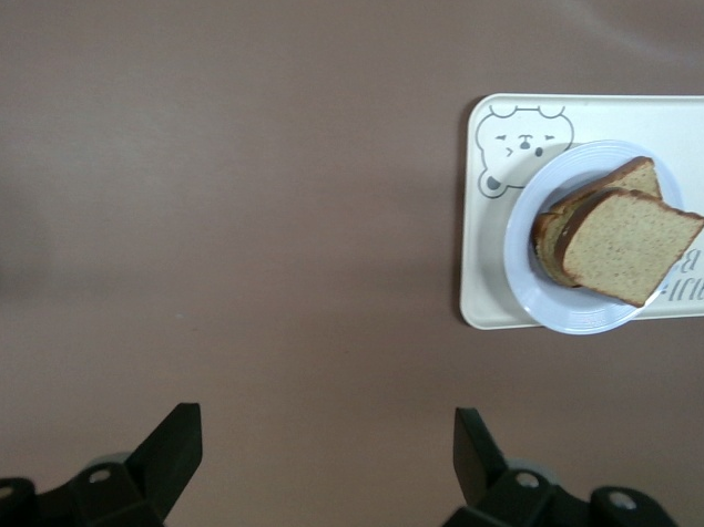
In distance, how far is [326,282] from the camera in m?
0.49

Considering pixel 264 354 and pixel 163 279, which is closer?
pixel 163 279

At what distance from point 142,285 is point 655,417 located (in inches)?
26.71

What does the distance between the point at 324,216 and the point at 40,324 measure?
0.33 metres

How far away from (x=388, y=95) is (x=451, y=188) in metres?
0.12

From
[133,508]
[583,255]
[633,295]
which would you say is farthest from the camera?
[633,295]

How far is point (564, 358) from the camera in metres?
0.54

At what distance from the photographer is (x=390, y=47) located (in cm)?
44.3

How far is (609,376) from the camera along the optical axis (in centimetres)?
55.6

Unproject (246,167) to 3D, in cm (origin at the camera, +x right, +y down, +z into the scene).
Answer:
(-11.0, -10.0, 45.2)

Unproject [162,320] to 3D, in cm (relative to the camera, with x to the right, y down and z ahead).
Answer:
(-20.9, 6.3, 47.4)

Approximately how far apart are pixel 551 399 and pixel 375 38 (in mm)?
485

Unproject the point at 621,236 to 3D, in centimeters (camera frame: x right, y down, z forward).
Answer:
(27.5, -2.8, 43.2)

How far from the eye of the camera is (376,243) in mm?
485

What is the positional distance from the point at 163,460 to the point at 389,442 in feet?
1.52

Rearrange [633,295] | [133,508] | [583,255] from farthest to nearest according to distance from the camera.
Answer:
[633,295] → [583,255] → [133,508]

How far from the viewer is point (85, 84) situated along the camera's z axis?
419 mm

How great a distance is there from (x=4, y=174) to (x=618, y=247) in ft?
2.04

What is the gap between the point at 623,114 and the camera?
48.4 cm

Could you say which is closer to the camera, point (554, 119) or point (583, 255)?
point (583, 255)

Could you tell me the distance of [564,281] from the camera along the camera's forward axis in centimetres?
49.6

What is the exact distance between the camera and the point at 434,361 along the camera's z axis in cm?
52.4

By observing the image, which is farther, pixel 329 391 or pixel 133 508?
pixel 329 391
